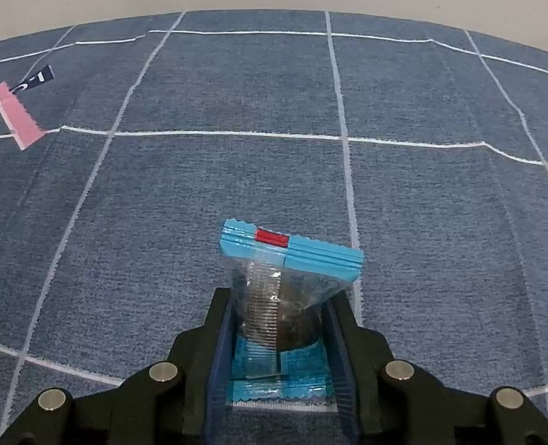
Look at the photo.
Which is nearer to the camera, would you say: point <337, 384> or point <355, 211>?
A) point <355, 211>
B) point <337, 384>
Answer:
B
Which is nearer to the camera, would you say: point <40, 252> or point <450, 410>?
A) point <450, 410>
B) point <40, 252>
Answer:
A
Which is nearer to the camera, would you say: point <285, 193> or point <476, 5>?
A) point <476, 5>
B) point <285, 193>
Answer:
B
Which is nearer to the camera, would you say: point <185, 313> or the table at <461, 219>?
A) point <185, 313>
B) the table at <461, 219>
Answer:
A
